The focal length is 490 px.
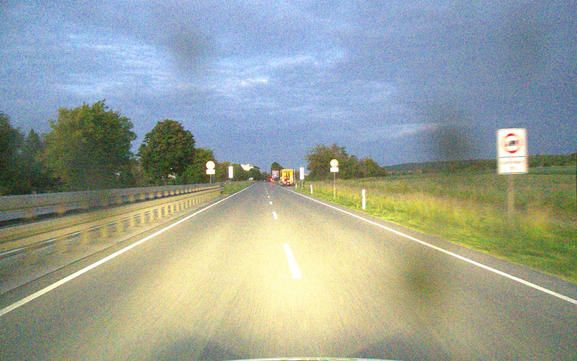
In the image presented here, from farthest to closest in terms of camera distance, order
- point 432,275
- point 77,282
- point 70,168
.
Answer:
point 70,168, point 432,275, point 77,282

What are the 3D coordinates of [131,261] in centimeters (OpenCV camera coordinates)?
(-299, 148, 895)

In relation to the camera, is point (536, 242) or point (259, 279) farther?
point (536, 242)

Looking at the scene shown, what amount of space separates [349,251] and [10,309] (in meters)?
6.76

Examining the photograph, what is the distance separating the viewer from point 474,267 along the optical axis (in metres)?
8.69

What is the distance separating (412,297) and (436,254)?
402cm

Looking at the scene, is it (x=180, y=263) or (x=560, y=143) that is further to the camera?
(x=560, y=143)

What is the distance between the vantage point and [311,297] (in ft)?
20.8

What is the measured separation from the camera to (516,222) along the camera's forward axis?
14384mm

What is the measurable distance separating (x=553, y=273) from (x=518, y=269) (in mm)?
553

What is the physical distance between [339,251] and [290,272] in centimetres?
271

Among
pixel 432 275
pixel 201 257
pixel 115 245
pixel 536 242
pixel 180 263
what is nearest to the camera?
pixel 432 275

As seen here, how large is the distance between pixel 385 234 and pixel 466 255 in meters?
4.13

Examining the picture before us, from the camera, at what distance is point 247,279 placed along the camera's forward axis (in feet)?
24.3

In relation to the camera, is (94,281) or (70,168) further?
(70,168)

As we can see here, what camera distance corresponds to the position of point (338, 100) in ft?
124

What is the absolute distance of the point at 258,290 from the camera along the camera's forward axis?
6.74 m

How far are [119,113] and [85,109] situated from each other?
13.3ft

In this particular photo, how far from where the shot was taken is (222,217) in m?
19.9

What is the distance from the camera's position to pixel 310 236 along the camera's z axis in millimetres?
13422

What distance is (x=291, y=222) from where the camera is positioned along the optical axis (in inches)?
697

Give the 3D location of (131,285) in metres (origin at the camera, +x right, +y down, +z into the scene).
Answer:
(-2.32, 1.48, 6.98)

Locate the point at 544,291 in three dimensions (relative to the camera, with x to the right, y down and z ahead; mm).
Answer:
(3529, 1520, 6820)
